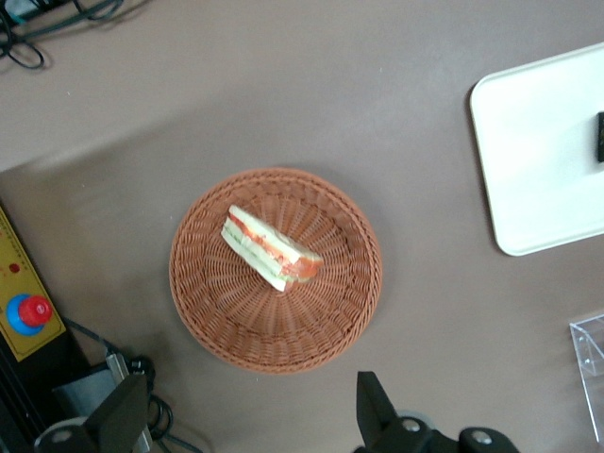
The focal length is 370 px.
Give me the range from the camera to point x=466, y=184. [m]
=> about 0.543 meters
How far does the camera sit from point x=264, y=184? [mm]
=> about 503 millimeters
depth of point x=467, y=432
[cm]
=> about 9.9 centimeters
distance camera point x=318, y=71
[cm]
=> about 52.2 centimeters
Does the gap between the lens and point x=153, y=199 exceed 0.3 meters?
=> yep
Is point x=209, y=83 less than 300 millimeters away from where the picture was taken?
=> nope
